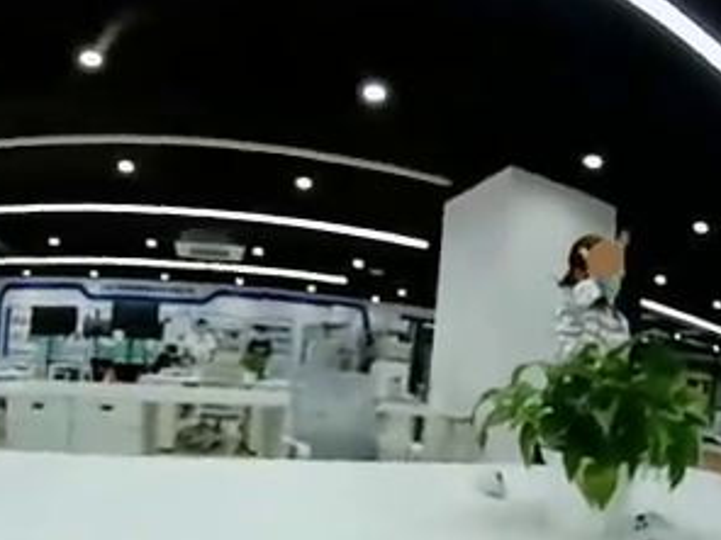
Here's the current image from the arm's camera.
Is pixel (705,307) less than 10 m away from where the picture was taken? yes
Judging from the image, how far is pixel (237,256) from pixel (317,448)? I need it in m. 3.53 m
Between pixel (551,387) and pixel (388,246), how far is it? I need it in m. 4.70 m
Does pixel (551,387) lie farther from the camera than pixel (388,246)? no
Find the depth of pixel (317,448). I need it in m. 2.14 m
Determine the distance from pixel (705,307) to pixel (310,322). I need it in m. 4.23 m
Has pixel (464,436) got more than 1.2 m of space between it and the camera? yes
